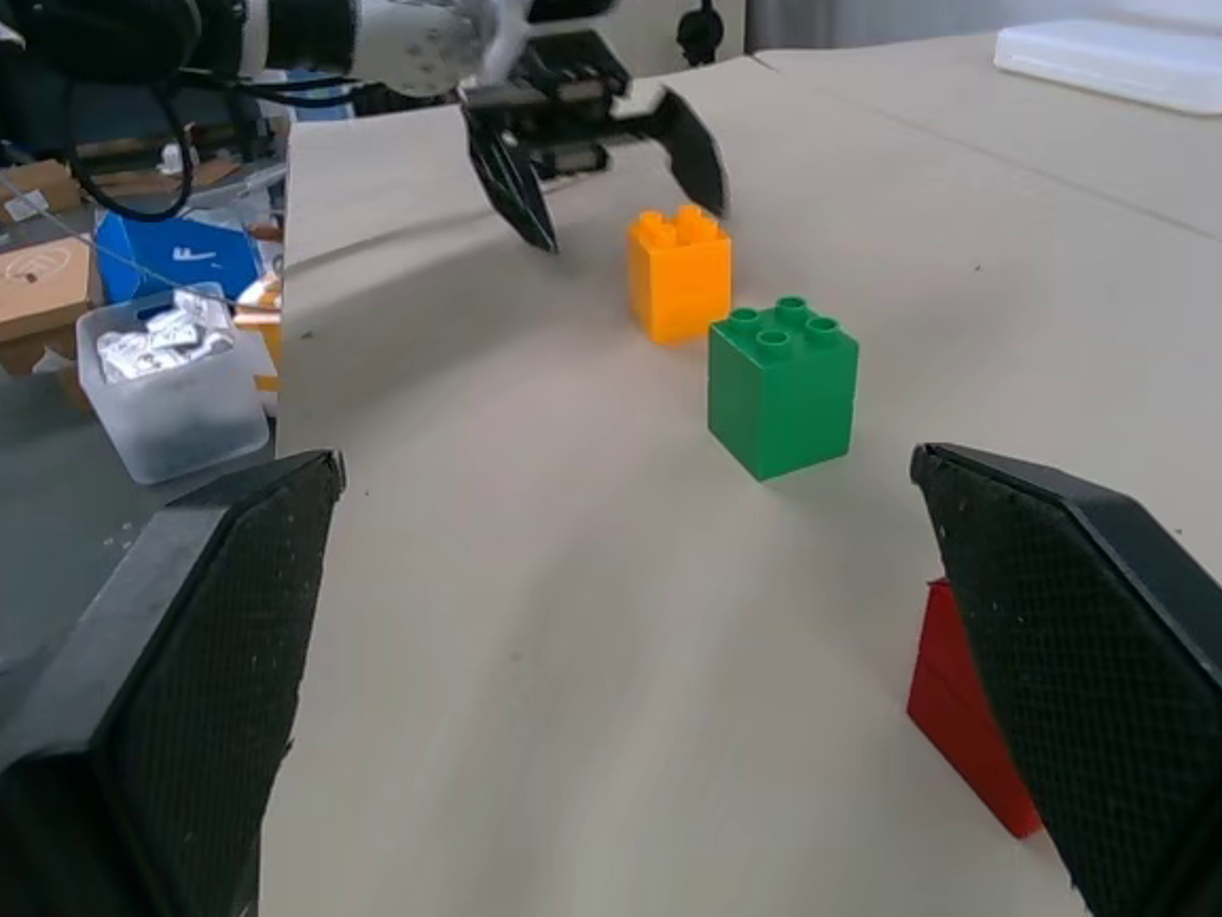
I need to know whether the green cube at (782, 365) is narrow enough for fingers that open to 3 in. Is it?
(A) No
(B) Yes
B
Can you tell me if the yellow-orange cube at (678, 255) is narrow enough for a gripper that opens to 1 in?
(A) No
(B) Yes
A
